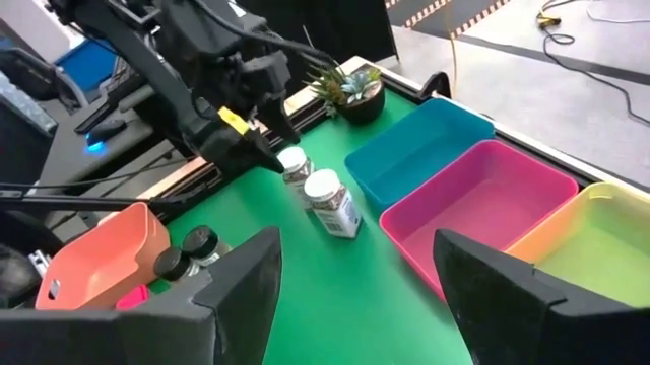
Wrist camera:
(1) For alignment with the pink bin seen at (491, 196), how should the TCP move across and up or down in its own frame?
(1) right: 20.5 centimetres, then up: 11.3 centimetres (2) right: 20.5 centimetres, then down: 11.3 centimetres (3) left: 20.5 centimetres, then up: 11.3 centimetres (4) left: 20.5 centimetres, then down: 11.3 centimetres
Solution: (2)
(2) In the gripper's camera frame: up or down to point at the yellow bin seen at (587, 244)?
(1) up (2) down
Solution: (2)
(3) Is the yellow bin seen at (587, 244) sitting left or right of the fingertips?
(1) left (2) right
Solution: (2)
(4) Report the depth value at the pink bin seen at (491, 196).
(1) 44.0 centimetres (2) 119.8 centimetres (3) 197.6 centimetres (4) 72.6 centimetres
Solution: (1)
